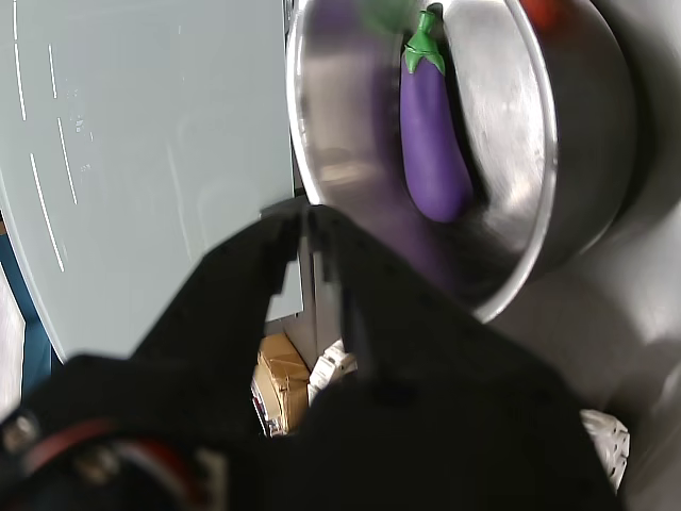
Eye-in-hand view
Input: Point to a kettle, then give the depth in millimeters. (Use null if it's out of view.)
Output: null
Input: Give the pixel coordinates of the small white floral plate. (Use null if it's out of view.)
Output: null
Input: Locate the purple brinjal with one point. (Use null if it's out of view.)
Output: (431, 128)
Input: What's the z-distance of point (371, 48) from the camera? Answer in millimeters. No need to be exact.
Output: 292 millimetres
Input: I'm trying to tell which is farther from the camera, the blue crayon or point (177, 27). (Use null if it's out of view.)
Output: null
